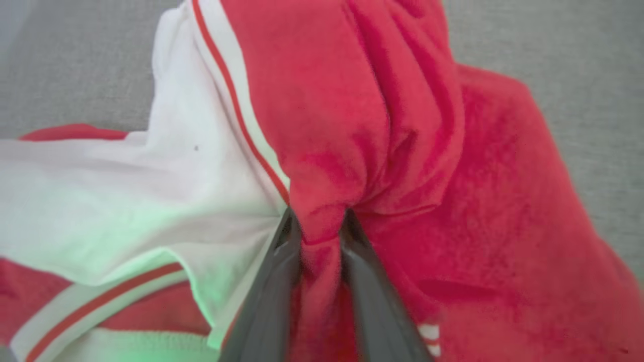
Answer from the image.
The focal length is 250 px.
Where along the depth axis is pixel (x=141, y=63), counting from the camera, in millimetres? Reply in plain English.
The z-distance from the camera to pixel (x=141, y=63) is 150 mm.
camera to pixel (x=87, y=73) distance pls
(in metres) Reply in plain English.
The range from the camera to pixel (x=87, y=73) is 0.151 m.
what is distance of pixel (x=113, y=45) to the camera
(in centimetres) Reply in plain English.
Pixel (x=113, y=45) is at a depth of 15.5 cm.
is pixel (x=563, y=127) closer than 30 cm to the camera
Yes.
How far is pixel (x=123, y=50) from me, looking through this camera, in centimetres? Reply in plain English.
The distance from the camera to pixel (x=123, y=50) is 15.4 cm.
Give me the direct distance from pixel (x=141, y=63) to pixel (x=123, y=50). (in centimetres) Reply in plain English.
Pixel (x=141, y=63) and pixel (x=123, y=50) are 1.9 cm apart.
